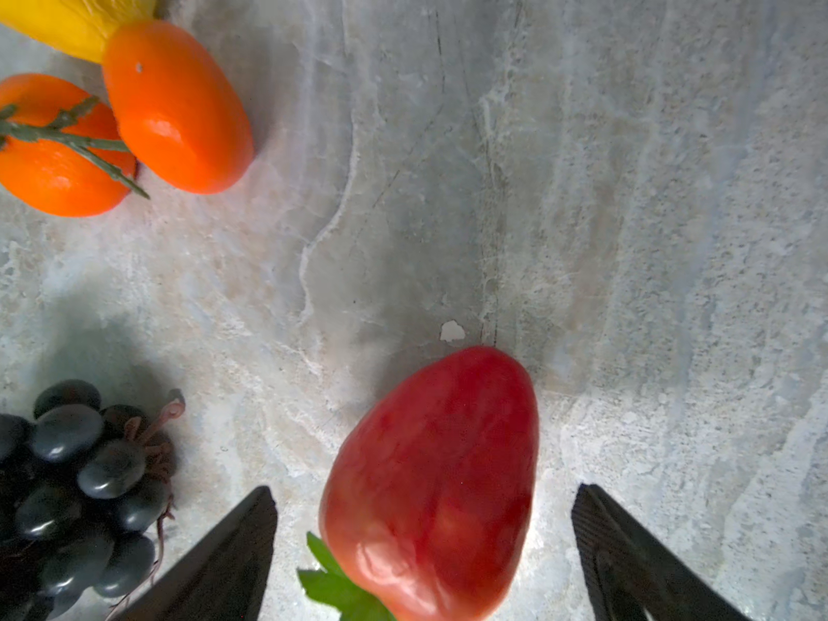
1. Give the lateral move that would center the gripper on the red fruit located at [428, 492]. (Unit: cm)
0.2 to the right
